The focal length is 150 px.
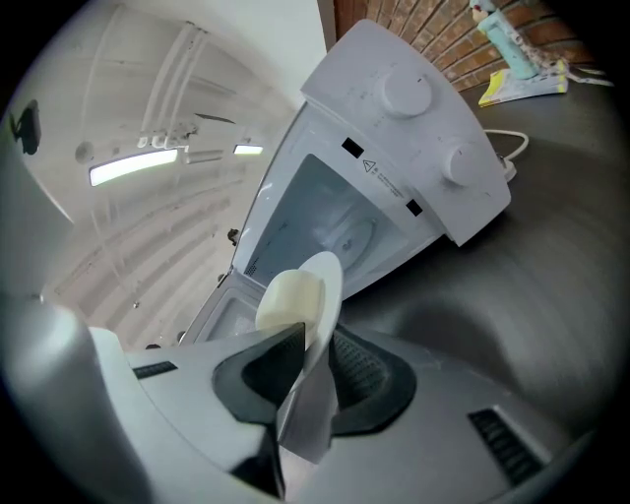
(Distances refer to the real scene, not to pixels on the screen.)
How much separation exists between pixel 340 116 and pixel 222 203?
5.475m

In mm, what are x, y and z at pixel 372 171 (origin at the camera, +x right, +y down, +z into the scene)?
(62, -88, 151)

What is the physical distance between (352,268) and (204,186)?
4.333 m

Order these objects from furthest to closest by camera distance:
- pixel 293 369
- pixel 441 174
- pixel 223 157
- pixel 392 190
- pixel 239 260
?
pixel 223 157
pixel 239 260
pixel 392 190
pixel 441 174
pixel 293 369

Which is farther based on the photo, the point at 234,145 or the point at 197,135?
the point at 234,145

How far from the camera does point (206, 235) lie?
14.197 ft

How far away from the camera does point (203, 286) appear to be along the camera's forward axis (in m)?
4.596

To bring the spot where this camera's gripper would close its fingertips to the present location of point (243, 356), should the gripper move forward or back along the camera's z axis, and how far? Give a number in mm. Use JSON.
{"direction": "back", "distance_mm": 53}

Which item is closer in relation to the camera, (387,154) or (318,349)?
(318,349)

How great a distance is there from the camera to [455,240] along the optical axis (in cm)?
14.8

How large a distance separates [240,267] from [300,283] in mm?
239

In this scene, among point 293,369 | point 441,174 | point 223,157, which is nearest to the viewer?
point 293,369

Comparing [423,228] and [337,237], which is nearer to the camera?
[423,228]

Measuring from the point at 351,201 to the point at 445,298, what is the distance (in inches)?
14.69

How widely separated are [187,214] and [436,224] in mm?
4569

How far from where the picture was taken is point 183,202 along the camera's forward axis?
104.76 inches

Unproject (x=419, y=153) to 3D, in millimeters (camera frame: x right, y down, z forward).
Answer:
(92, -87, 105)

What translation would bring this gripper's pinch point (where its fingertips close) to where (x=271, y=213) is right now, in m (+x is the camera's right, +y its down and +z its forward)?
(-0.060, -0.106, 0.102)

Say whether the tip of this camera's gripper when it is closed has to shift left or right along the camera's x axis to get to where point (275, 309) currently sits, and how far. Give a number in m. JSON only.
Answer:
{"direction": "left", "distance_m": 0.026}

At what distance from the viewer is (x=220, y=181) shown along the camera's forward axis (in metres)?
3.530

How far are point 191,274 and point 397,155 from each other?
618.9 cm

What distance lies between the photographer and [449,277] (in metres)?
0.154

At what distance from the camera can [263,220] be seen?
21.9 cm

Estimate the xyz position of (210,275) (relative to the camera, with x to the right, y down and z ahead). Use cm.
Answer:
(-409.7, 97.6, 493.4)

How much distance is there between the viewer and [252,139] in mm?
3032

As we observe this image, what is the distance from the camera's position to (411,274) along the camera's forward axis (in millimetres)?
212

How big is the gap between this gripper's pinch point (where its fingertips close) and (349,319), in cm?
20.2
